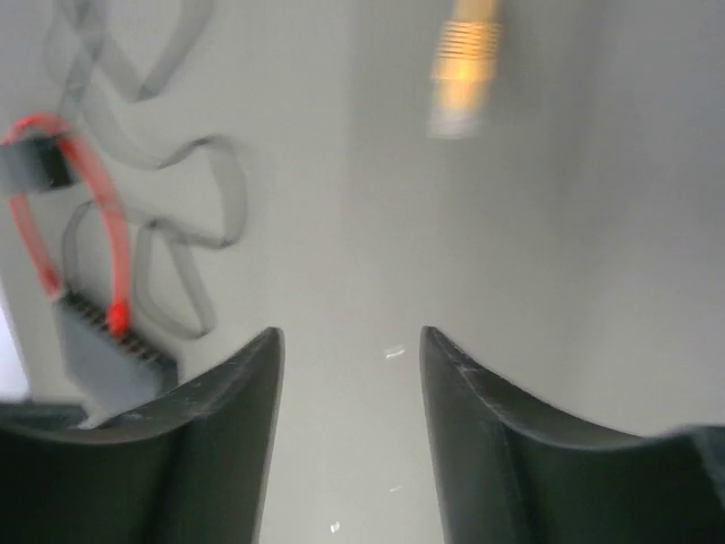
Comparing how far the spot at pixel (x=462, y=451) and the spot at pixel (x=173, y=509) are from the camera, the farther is the spot at pixel (x=462, y=451).
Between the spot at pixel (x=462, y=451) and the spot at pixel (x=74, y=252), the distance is 46.9 centimetres.
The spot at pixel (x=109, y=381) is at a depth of 43.6 centimetres.
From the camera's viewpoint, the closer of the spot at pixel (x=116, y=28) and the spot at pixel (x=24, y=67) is the spot at pixel (x=116, y=28).
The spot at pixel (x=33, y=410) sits 36.4 centimetres from the camera.
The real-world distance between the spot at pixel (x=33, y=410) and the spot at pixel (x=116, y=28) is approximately 30.8 centimetres.
